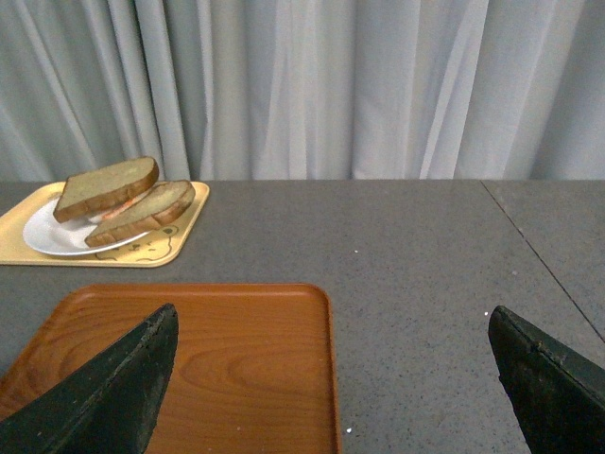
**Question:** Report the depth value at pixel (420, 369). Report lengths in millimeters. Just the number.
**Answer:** 360

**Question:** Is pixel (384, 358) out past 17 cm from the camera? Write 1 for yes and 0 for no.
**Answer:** 1

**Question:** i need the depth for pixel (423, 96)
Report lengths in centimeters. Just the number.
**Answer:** 59.0

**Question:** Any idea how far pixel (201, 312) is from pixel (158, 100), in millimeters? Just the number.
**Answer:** 387

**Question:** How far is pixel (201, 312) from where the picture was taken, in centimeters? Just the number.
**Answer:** 42.1

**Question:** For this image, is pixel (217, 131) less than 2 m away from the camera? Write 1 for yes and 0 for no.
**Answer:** 1

